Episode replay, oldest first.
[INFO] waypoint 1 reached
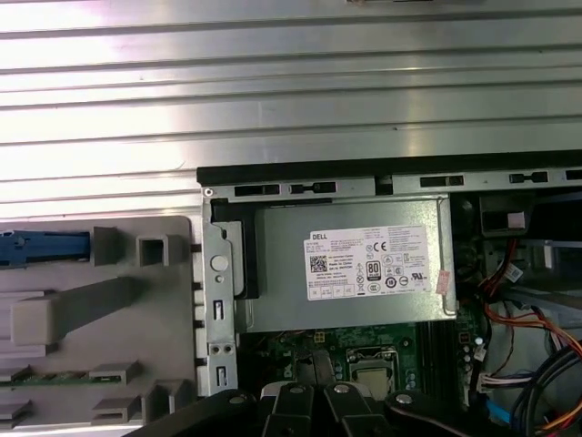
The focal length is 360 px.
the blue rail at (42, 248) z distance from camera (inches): 10.7
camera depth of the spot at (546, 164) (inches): 8.5
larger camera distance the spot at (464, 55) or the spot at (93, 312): spot at (464, 55)
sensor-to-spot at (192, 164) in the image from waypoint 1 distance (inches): 15.1
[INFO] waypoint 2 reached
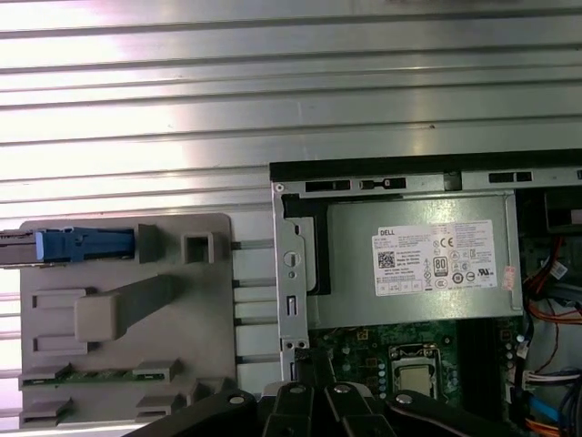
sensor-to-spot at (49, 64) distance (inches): 15.0
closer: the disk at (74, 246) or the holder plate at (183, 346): disk
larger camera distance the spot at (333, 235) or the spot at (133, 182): spot at (133, 182)
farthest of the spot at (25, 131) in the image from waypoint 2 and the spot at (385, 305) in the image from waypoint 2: spot at (25, 131) in the image from waypoint 2
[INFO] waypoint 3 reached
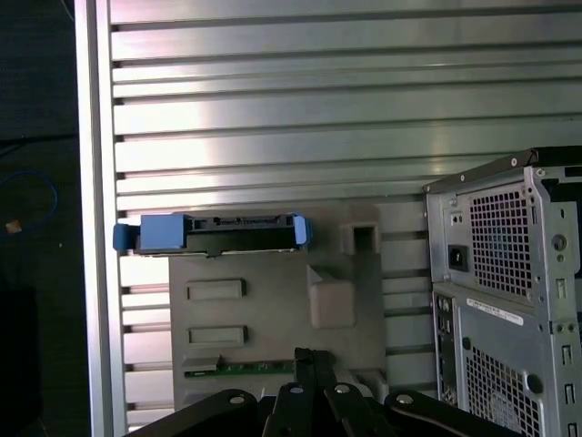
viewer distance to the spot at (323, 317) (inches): 9.1
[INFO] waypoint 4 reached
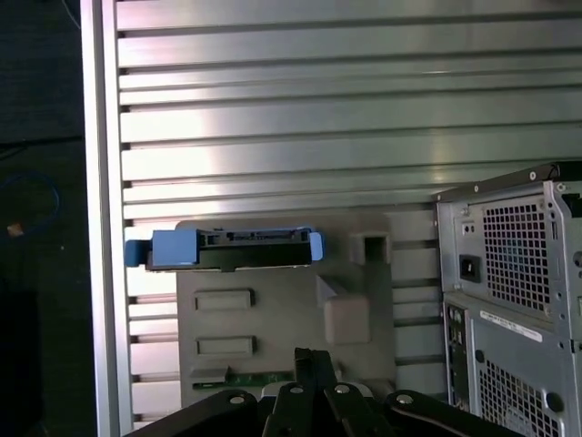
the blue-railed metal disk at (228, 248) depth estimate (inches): 8.5
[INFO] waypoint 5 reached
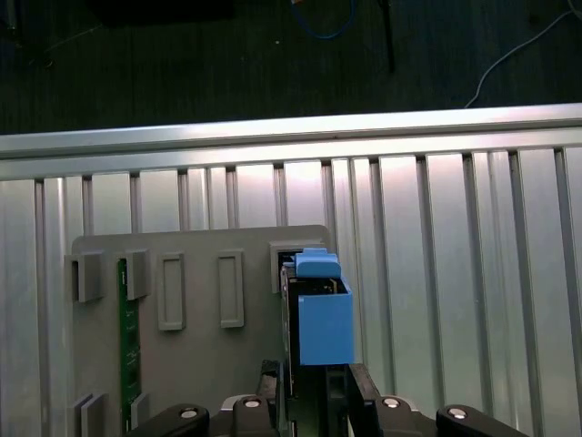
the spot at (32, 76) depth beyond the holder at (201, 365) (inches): 33.0
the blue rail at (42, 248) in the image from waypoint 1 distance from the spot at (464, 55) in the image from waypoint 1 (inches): 17.7
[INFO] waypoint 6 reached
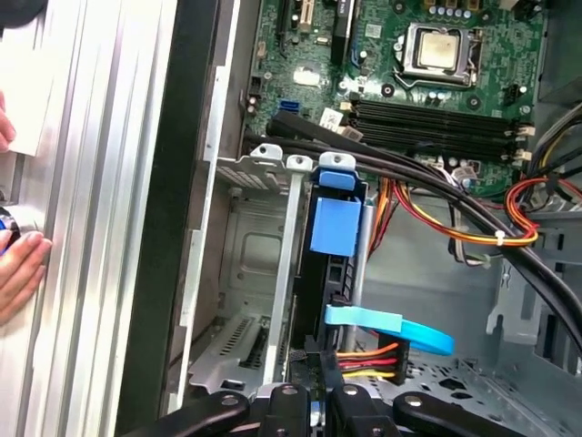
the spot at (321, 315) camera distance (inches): 6.9
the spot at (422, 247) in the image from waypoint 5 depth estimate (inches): 11.7
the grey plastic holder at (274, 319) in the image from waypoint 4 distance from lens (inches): 14.2
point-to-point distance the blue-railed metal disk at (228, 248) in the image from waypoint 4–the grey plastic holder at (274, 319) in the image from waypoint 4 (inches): 6.6
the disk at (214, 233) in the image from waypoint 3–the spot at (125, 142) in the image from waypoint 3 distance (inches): 8.7
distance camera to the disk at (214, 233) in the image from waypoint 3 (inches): 8.7
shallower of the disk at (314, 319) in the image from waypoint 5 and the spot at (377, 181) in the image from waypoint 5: disk at (314, 319) in the image from waypoint 5
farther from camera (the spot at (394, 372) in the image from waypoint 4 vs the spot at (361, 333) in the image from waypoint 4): spot at (394, 372) in the image from waypoint 4
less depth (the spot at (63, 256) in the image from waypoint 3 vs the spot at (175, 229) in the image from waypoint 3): spot at (175, 229) in the image from waypoint 3
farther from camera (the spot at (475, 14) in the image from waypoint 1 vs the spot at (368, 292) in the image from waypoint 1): spot at (475, 14) in the image from waypoint 1
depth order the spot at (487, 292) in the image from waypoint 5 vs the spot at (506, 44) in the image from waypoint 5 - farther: spot at (506, 44) in the image from waypoint 5
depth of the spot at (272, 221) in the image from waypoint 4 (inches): 14.6
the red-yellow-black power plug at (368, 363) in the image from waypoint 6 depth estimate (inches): 6.6
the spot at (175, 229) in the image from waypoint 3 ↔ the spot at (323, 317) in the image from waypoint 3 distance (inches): 4.2
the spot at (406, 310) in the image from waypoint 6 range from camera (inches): 12.7
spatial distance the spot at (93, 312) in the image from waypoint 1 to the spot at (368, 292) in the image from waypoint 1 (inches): 8.9
